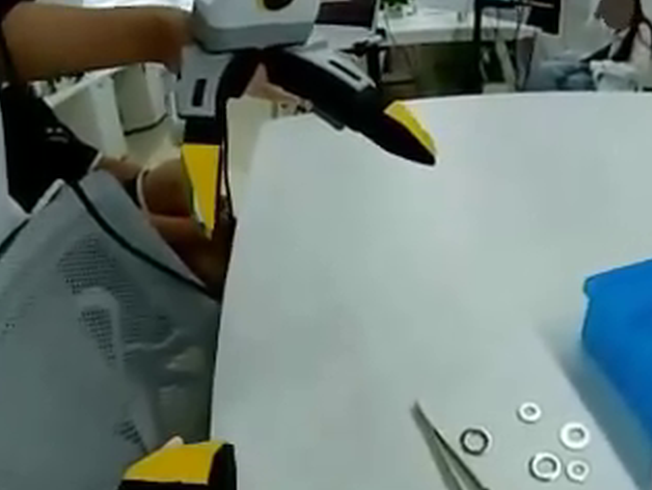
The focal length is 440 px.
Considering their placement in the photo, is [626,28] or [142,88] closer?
[626,28]

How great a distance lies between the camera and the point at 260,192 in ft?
1.864

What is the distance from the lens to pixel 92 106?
9.302 ft

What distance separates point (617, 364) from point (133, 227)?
370mm

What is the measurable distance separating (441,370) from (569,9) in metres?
4.898

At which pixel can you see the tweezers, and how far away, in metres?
[474, 486], 0.206 metres

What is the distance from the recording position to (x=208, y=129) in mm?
227

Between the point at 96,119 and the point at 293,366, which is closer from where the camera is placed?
the point at 293,366

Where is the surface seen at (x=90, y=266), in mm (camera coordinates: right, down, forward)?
(-175, 14, 288)

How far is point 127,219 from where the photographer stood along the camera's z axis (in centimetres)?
33.0

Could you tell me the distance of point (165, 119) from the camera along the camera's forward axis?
401.7cm

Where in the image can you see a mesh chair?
[52, 372]

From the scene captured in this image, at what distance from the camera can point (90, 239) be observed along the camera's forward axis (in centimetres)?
29.4

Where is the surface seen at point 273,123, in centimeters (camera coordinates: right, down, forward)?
(-11.2, -23.4, 83.8)

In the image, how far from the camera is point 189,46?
0.847 ft

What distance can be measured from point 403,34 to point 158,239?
2074mm

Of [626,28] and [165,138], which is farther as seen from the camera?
[165,138]

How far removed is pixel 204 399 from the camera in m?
0.333

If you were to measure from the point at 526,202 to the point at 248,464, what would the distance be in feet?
1.273
